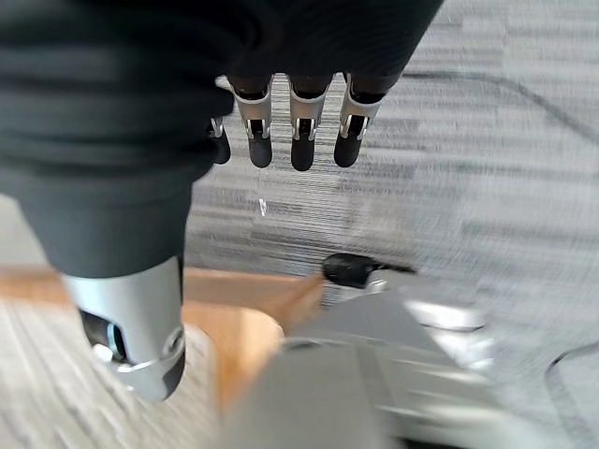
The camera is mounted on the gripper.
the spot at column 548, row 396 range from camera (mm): 500
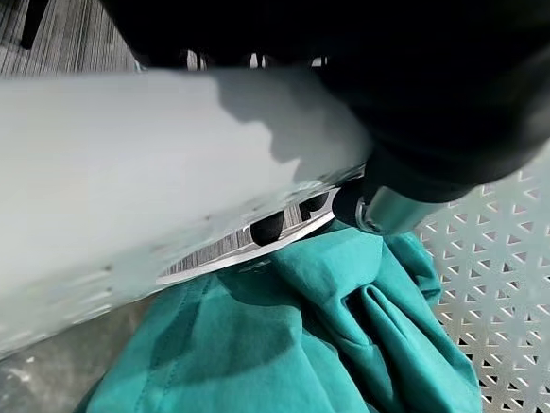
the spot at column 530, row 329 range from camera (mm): 175
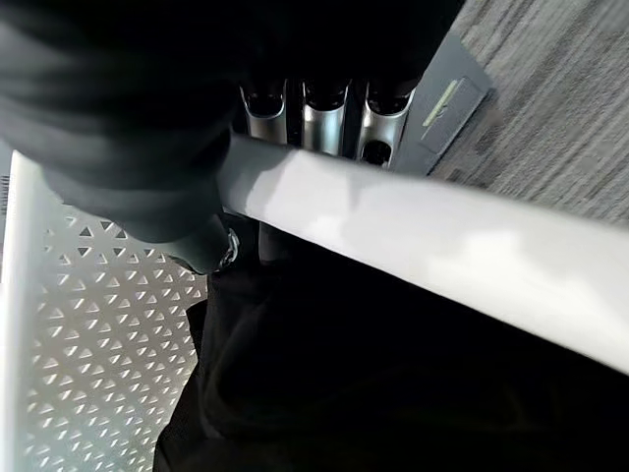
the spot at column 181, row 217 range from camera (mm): 71
